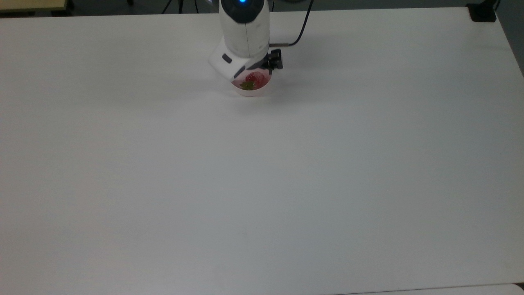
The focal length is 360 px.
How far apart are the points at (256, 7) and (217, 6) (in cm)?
11.0
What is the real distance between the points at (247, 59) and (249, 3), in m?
0.14
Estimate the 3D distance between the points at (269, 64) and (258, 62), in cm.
10.9
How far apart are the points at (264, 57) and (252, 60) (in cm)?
7.2
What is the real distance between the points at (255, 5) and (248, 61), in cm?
14.6
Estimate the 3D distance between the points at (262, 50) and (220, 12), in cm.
13.3
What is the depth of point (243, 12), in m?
0.57
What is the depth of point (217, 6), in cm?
64.6
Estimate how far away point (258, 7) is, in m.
0.57
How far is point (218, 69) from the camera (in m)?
0.71
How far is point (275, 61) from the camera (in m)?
0.82
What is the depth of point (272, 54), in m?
0.81
